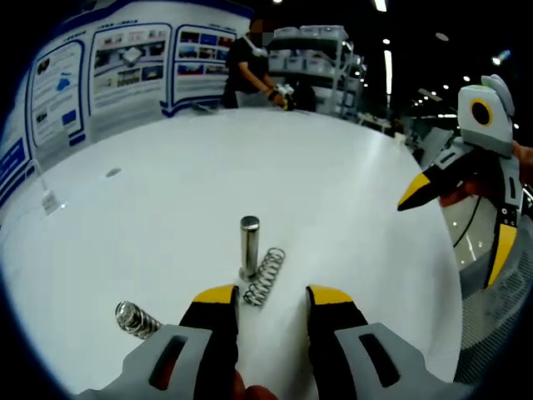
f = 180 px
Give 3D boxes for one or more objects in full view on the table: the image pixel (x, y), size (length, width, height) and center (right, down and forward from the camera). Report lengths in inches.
1. silver metal pin: [250, 225]; [0.5, 0.4, 2.3]; [-0.5, 1.5, 4.6] in

